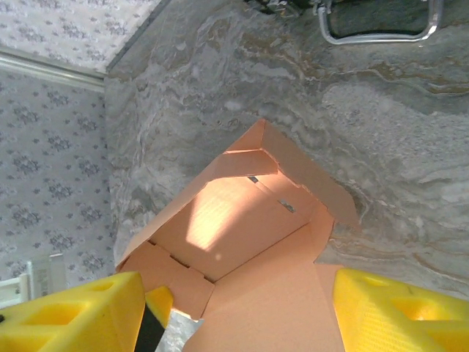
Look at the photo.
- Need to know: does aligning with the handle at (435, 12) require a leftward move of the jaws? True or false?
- False
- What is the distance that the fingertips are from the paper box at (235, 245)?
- 18.3 centimetres
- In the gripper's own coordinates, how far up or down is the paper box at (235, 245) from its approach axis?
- 10.4 centimetres down
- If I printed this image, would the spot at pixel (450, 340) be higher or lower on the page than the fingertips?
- Lower
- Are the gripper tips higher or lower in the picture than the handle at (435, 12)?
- Lower
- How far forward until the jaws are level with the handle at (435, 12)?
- 17.5 centimetres
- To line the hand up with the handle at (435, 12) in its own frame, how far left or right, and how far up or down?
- 15.0 centimetres right, 9.2 centimetres up
